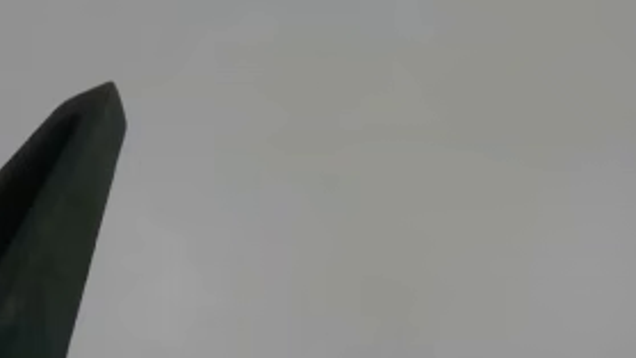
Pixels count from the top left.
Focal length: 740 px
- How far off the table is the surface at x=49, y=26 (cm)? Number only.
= 0.0
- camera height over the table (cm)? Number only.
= 22.5
